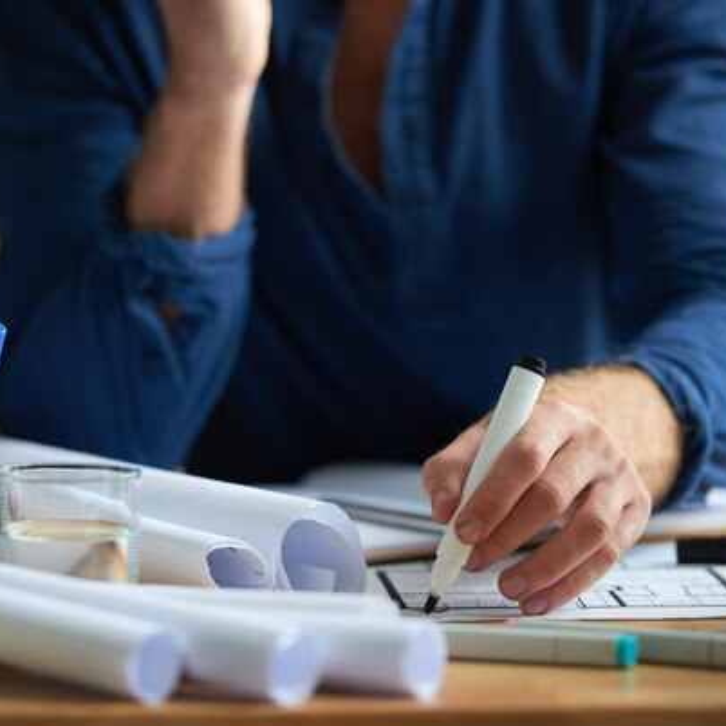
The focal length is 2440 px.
> checking depth order, the glass of water at <69, 519> or the shirt cuff at <687, 421> nearer the camera?
the glass of water
> what is distance between the pen at <690, 645> and the glass of water at <69, 519>
A rough figure will do.
0.3m
> Give me the range from the camera to the pen at <690, 645>. A rough figure will do.
1.3m
